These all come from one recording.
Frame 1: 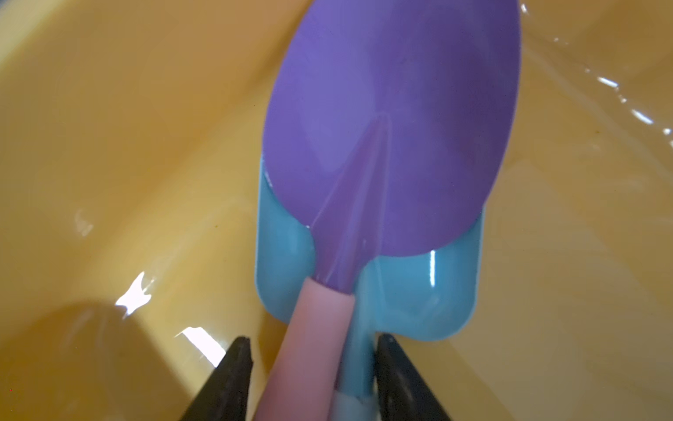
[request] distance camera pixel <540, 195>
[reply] ~10.9 cm
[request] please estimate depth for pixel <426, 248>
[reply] ~9.8 cm
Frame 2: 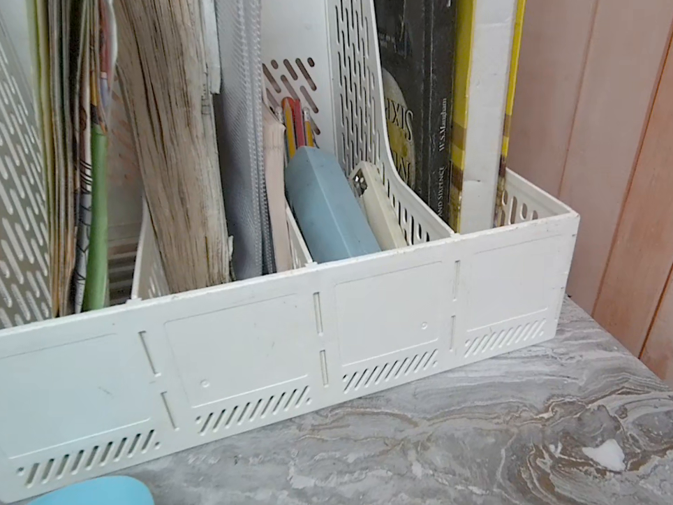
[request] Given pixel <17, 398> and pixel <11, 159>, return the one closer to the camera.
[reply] pixel <17, 398>
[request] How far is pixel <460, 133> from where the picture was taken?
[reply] ~30.2 cm
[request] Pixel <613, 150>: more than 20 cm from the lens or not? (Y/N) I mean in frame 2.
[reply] Y
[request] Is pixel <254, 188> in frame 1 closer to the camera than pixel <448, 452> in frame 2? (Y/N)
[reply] Y
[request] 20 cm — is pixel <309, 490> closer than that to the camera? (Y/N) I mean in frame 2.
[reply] N
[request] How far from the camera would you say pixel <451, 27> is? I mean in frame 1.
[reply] ~8.2 cm
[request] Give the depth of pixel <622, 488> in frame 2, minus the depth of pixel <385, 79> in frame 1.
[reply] 12.8 cm
